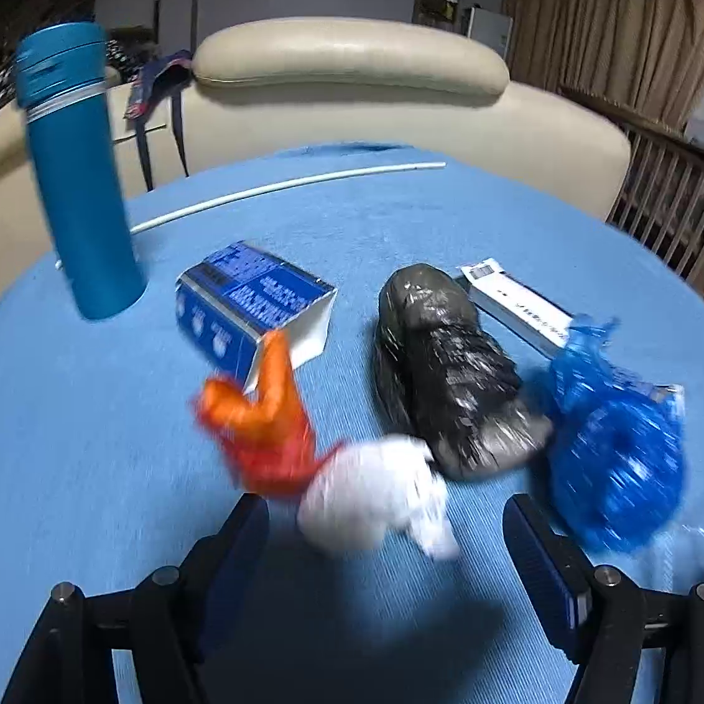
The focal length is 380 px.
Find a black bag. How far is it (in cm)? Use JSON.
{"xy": [446, 370], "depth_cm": 17.3}
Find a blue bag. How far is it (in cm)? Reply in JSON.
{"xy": [614, 463], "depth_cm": 12.8}
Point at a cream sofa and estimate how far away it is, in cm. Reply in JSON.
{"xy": [353, 91], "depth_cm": 46.0}
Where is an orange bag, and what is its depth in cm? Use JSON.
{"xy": [259, 421], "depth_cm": 11.6}
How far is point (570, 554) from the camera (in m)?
0.078
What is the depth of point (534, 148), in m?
0.563
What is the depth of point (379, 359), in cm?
19.9
